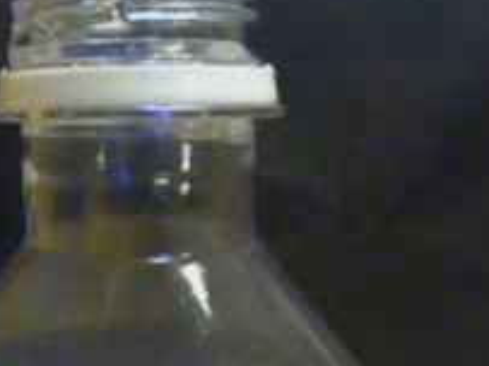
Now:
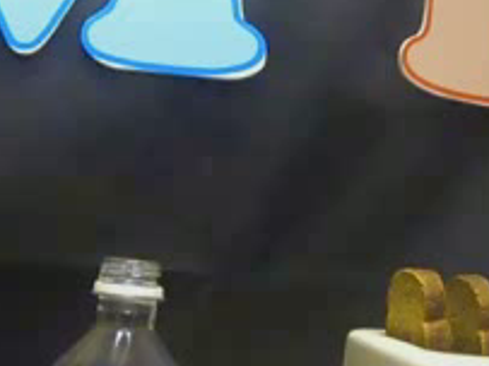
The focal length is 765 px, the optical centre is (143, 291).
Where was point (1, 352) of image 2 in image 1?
out of view
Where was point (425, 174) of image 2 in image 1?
out of view
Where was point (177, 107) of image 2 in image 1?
out of view
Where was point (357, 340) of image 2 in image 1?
out of view
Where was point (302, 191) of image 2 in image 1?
out of view
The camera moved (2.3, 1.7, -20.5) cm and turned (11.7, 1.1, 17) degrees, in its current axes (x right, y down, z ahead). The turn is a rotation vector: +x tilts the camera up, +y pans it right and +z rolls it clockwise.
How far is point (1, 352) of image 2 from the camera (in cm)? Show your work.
Same point in image 1: out of view, so can't triangulate
Depth by eye ≈ 53.2 cm
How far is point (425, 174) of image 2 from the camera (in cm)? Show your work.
Same point in image 1: out of view, so can't triangulate
Depth by eye ≈ 54.7 cm
